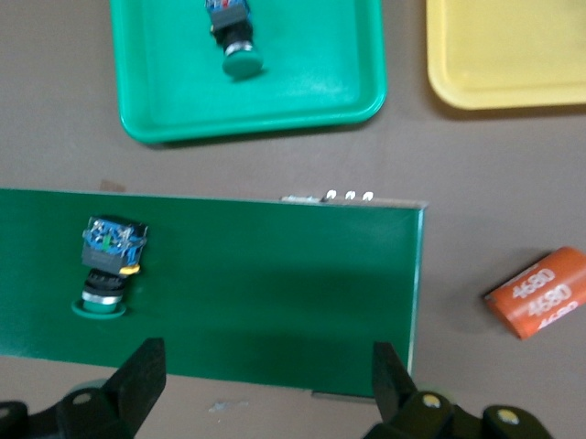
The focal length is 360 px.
**Question:** What's the depth of the yellow tray seen at [512, 83] in this frame in centimeters? Leave out the unit.
**Answer:** 31.7

**Question:** Which lies at the greater depth: the green tray seen at [302, 100] or the green-capped button seen at [109, 265]?
**Answer:** green tray

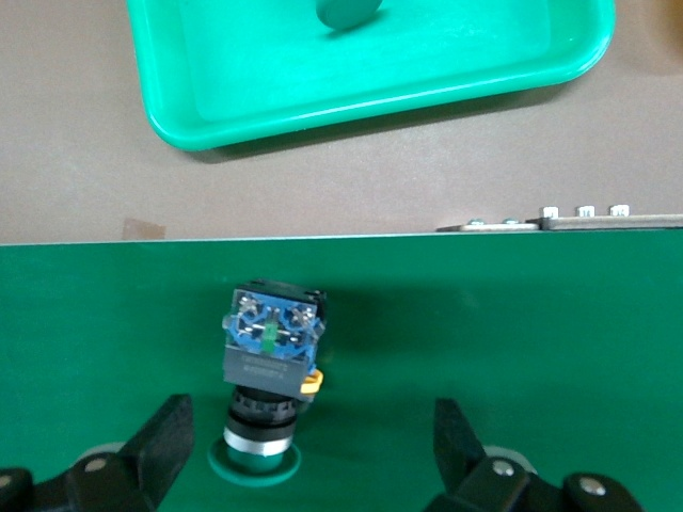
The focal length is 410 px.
**Question:** What's the depth of pixel [577, 267] in this frame in centimeters? Leave out the unit.
**Answer:** 17.0

**Question:** Which lies at the greater depth: the green-capped button seen at [272, 341] or pixel [609, 36]?
**Answer:** pixel [609, 36]

